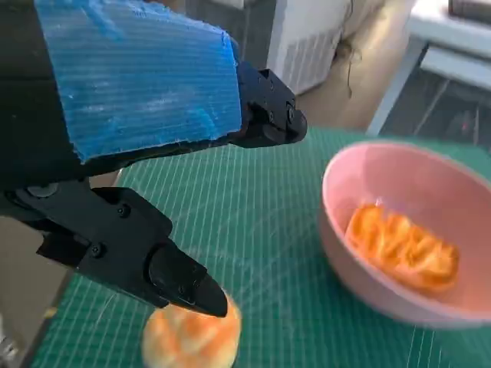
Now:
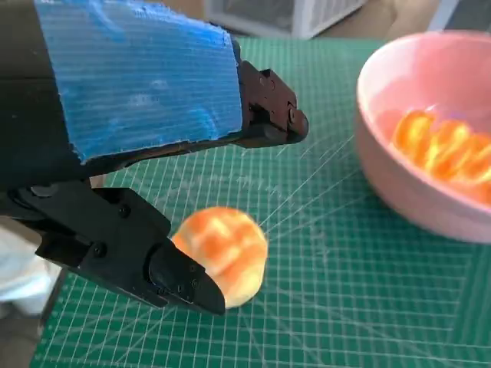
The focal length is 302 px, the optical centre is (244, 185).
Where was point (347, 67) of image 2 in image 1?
[312, 153]
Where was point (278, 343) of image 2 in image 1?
out of view
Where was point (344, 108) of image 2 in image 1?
[309, 190]
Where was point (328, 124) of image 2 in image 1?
[296, 205]
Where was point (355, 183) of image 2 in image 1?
[318, 262]
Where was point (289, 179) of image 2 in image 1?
[261, 255]
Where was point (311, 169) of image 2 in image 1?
[280, 246]
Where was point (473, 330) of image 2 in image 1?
out of view
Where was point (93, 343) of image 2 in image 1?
out of view
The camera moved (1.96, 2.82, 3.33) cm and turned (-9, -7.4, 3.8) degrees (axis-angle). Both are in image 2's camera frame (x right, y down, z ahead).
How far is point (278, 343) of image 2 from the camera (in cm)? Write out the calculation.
In image 1: out of view, so can't triangulate
Depth ≈ 21.5 cm
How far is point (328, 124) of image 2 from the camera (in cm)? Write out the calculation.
In image 1: (296, 205)
Lens distortion: small
Corrected for the turn = (296, 205) rotated by (9, 7.4, -3.8) degrees = (337, 152)
Parallax in y = 152 - 124 = 28 px
Pixels from centre = 152 - 185 = -33 px
Depth = (focal length × move down - pixels from centre × move ahead) / parallax = (302 × 2.82 - (-33) × 3.33) / 28 = (851.64 - (-109.89)) / 28 = 961.53 / 28 = 34.3 cm
